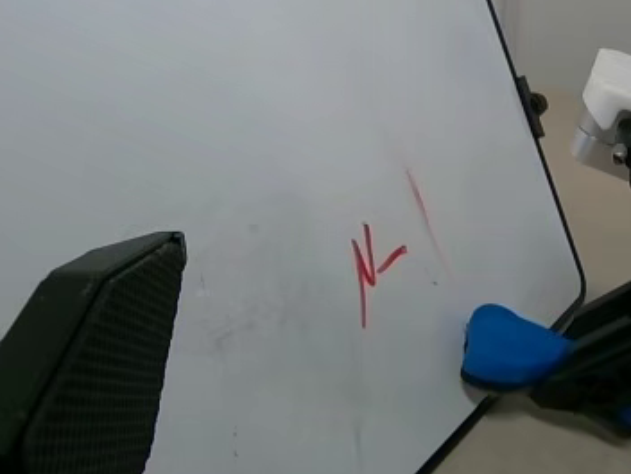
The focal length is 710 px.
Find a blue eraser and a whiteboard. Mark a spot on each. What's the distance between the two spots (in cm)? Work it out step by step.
Blue eraser: pixel (513, 352), depth ≈ 26.4 cm
Whiteboard: pixel (285, 92), depth ≈ 24.3 cm
Gap across the image ≈ 12.6 cm
Depth gap = 26.4 - 24.3 = 2.1 cm
Straight-line distance = sqrt(gap across the image^2 + depth gap^2) = sqrt(12.6^2 + 2.1^2) = 12.8 cm
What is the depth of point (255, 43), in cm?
23.8
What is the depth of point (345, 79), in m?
0.27
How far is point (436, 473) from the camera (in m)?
0.25
